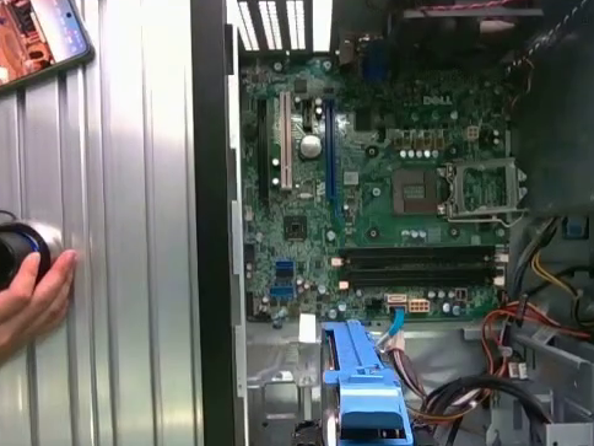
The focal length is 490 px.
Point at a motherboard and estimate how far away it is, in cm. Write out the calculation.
Pixel: (383, 191)
Endpoints: (382, 81), (382, 316)
Size in pixels = 316 - 81 = 235 px
True size ≈ 21.5 cm
Depth = focal length * true size / size in pixels = 490 * 21.5 / 235 = 44.8 cm
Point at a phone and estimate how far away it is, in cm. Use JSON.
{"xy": [23, 35], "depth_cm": 44.1}
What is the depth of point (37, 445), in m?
0.466
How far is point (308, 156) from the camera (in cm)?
43.8
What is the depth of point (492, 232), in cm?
45.1
